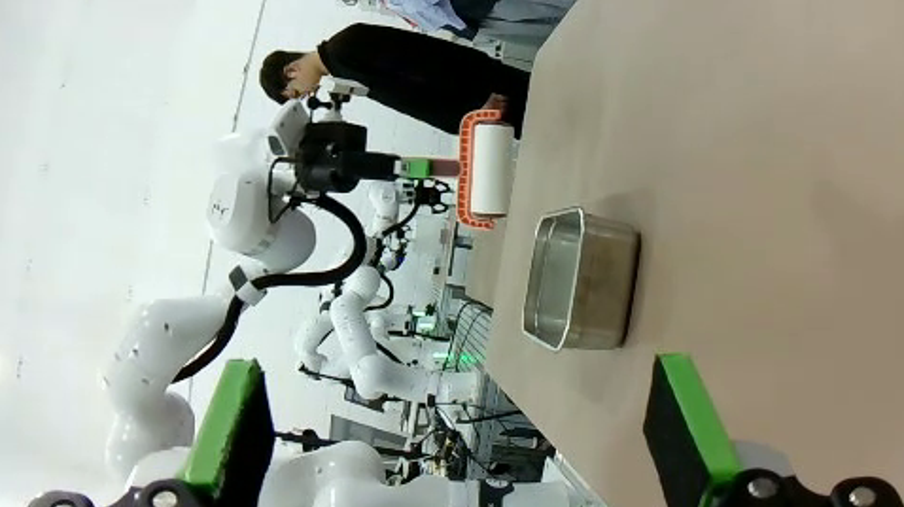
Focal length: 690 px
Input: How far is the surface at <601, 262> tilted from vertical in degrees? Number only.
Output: 11
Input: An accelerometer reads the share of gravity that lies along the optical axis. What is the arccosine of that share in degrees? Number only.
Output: 84
